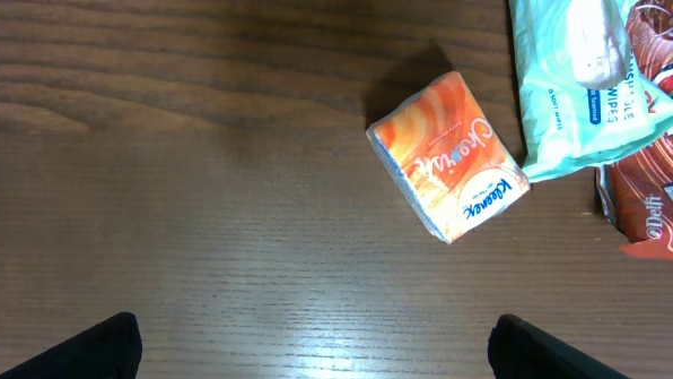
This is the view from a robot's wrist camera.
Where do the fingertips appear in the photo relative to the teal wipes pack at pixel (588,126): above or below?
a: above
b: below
b
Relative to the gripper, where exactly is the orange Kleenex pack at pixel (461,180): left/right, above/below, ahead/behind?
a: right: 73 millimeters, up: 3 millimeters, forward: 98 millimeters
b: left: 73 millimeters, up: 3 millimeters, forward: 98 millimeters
a
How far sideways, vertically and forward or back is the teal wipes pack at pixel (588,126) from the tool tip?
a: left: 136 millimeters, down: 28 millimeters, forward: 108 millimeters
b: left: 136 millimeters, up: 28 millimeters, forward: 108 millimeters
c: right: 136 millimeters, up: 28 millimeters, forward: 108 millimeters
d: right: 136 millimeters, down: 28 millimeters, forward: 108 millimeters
c
